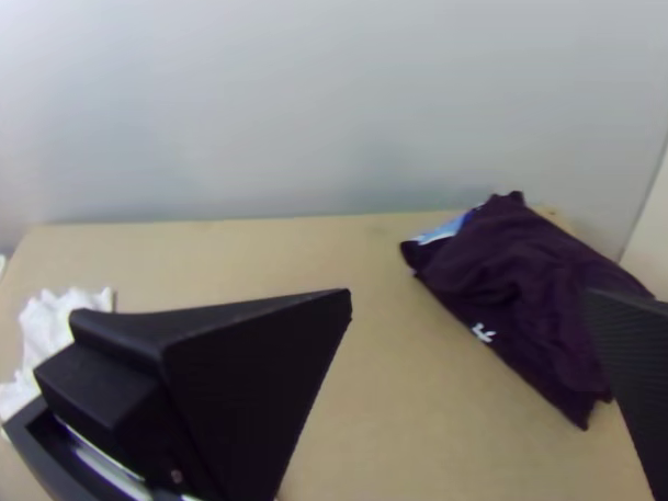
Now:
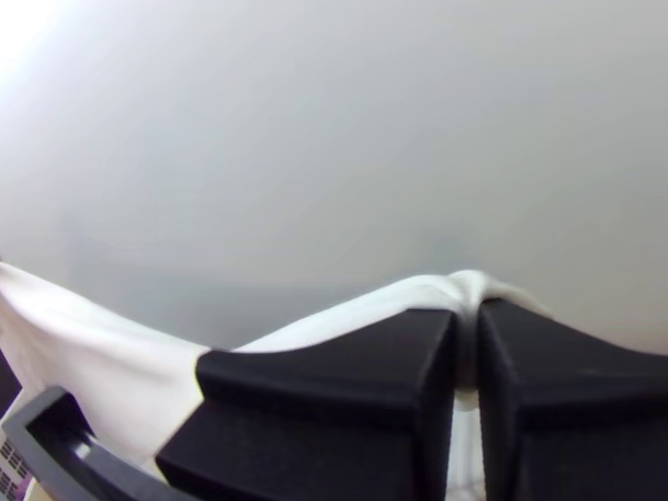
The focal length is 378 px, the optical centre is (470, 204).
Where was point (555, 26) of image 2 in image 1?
out of view
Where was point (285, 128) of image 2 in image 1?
out of view
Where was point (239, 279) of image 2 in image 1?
[183, 64]
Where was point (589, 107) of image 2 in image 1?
out of view
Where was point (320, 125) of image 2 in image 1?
out of view
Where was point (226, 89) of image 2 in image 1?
out of view
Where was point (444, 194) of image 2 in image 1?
out of view
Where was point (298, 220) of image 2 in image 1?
out of view
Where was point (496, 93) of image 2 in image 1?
out of view
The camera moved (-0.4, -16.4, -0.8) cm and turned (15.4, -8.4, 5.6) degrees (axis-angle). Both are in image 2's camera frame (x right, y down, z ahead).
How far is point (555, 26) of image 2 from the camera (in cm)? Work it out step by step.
Same point in image 1: out of view, so can't triangulate
Depth by eye ≈ 46.8 cm
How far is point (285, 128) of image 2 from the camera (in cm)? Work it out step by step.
Same point in image 1: out of view, so can't triangulate
Depth by eye ≈ 45.6 cm
